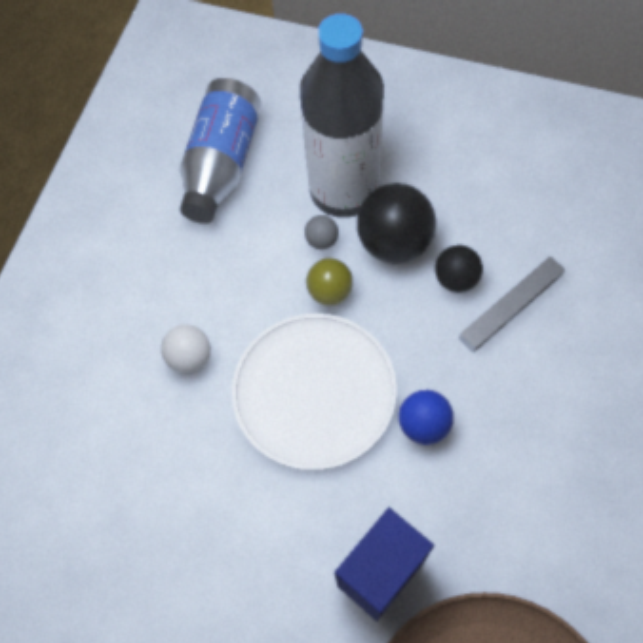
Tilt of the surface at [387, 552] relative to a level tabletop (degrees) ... 0
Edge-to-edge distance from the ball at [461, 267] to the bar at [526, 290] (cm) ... 2.1
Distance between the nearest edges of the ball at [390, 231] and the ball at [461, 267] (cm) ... 1.1
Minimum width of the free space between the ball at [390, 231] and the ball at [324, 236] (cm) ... 1.8
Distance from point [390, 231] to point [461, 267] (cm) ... 6.4
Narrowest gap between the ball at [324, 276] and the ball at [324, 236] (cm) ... 1.6
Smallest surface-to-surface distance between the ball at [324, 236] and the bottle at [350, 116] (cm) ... 1.2
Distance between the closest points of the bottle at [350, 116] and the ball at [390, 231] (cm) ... 0.8
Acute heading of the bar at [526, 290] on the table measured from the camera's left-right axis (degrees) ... 41
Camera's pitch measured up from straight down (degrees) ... 25
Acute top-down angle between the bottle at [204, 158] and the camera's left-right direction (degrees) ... 77
